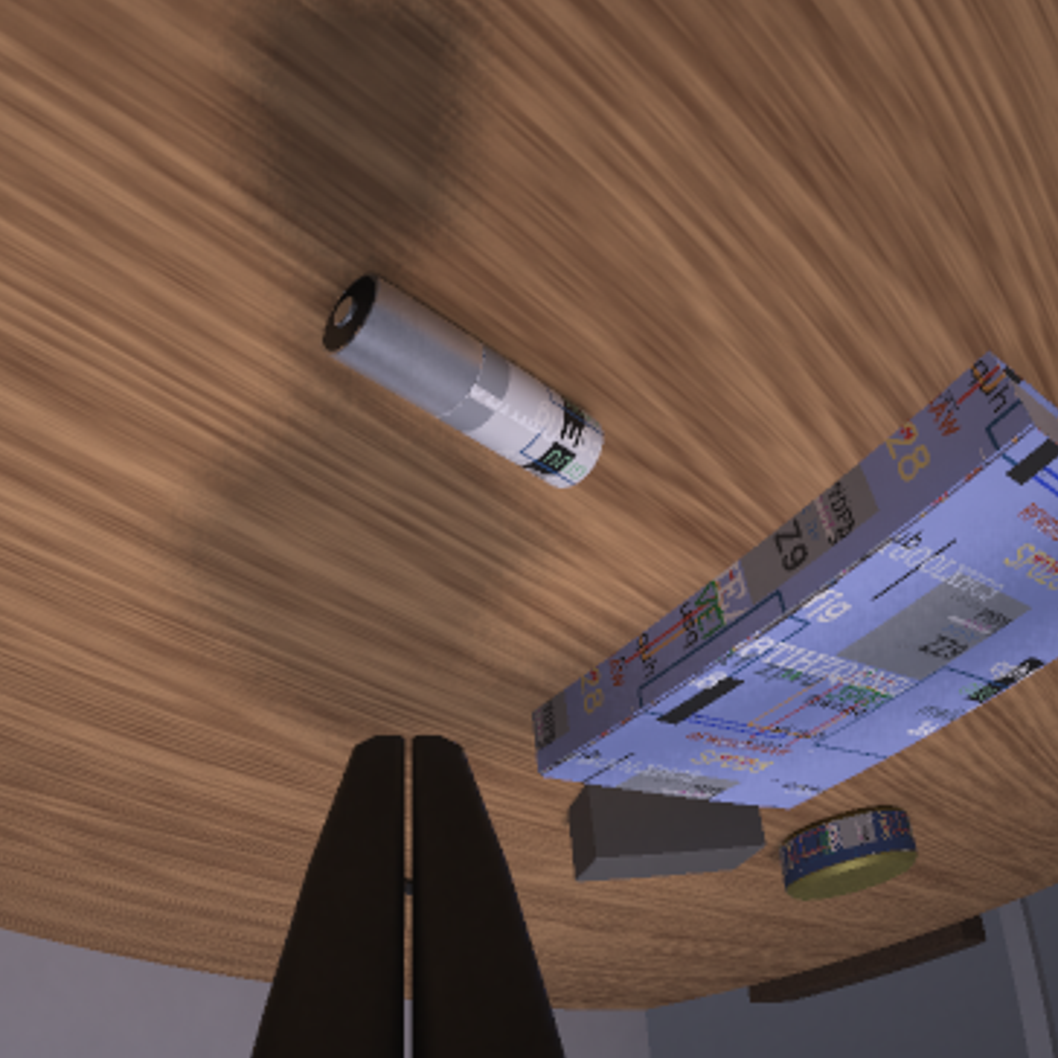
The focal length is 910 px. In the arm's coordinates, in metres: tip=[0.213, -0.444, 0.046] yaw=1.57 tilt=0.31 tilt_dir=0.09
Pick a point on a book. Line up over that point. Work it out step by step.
Book: at (876, 608)
Spot straight below the gripper: (393, 217)
Gap right in the picture ~ 0.137 m
Gap up in the picture ~ -0.107 m
Picture right, in the arm's axes = (cos(yaw), sin(yaw)) = (cos(1.57), sin(1.57)) = (0.001, 1.000)
Picture up, in the arm's axes = (-sin(yaw), cos(yaw)) = (-1.000, 0.001)
Move = gap right * picture right + gap up * picture up = 0.137 * (0.001, 1.000) + (-0.107) * (-1.000, 0.001) = (0.107, 0.137) m
Goal = tip + move = (0.213, -0.444) + (0.107, 0.137) = (0.320, -0.307) m
Length of the move = sqrt(0.107**2 + 0.137**2) = 0.174 m
Lined up before moving (within 0.02 m)? 0.174 >= 0.02, so no
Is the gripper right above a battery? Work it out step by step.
Battery: at (460, 382)
Spot straight below the gripper: (393, 217)
Gap right in the picture ~ 0.013 m
Gap up in the picture ~ -0.028 m
Picture right, in the arm's axes = (cos(yaw), sin(yaw)) = (cos(1.57), sin(1.57)) = (0.001, 1.000)
Picture up, in the arm's axes = (-sin(yaw), cos(yaw)) = (-1.000, 0.001)
Move = gap right * picture right + gap up * picture up = 0.013 * (0.001, 1.000) + (-0.028) * (-1.000, 0.001) = (0.028, 0.013) m
Goal = tip + move = (0.213, -0.444) + (0.028, 0.013) = (0.241, -0.431) m
Length of the move = sqrt(0.028**2 + 0.013**2) = 0.031 m
Lined up (within 0.02 m)? 0.031 >= 0.02, so no
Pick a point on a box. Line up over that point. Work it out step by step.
Box: at (658, 835)
Spot straight below the gripper: (393, 217)
Gap right in the picture ~ 0.115 m
Gap up in the picture ~ -0.291 m
Picture right, in the arm's axes = (cos(yaw), sin(yaw)) = (cos(1.57), sin(1.57)) = (0.001, 1.000)
Picture up, in the arm's axes = (-sin(yaw), cos(yaw)) = (-1.000, 0.001)
Move = gap right * picture right + gap up * picture up = 0.115 * (0.001, 1.000) + (-0.291) * (-1.000, 0.001) = (0.291, 0.115) m
Goal = tip + move = (0.213, -0.444) + (0.291, 0.115) = (0.504, -0.329) m
Length of the move = sqrt(0.291**2 + 0.115**2) = 0.313 m
Lined up before moving (within 0.02 m)? 0.313 >= 0.02, so no
